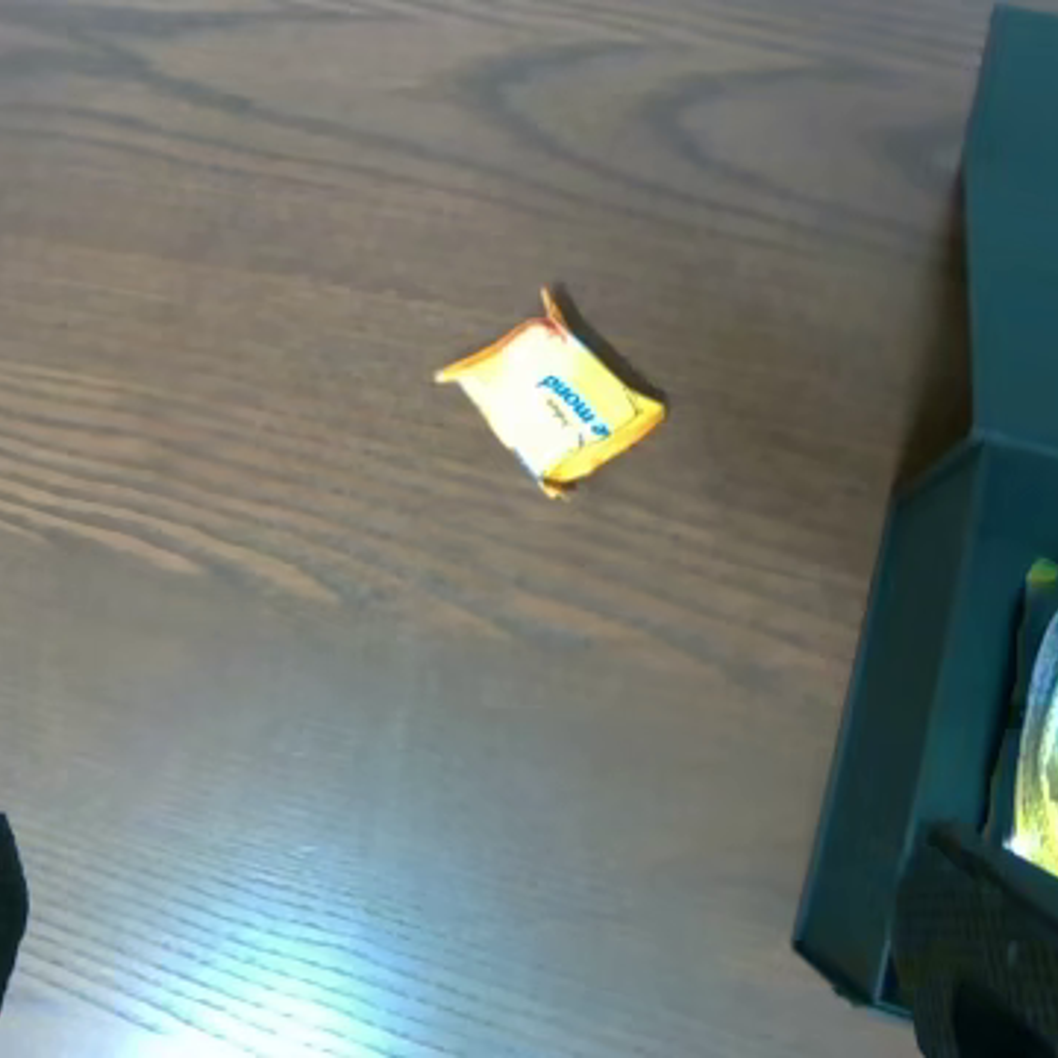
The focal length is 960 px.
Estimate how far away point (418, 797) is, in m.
0.383
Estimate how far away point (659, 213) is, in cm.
42.7
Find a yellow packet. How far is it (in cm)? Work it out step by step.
Location: (565, 412)
Endpoints: (499, 342), (612, 457)
Apparent span = √((612 − 499)² + (457 − 342)²) = 161 px
Real span ≈ 6.6 cm
Distance from the camera = focal length × real span / apparent span = 960 × 6.6 / 161 = 39.4 cm
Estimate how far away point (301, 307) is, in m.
0.436
